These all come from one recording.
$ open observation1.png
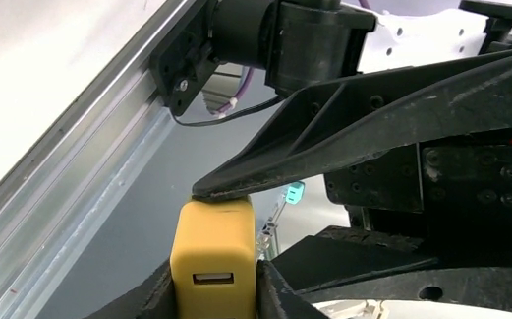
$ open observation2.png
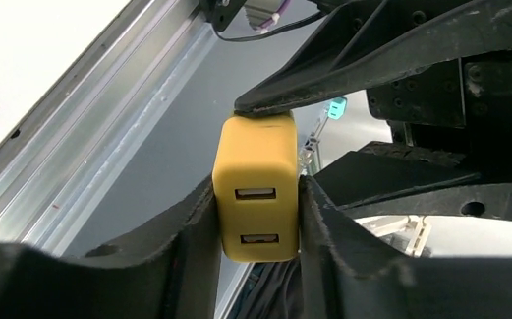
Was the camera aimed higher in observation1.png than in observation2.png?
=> yes
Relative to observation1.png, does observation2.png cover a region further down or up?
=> down
